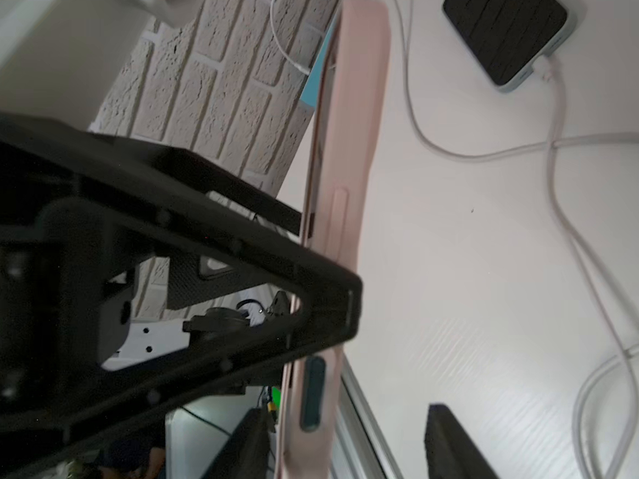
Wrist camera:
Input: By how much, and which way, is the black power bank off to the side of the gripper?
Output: 13.5 cm to the right.
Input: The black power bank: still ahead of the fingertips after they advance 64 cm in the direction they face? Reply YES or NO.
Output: NO.
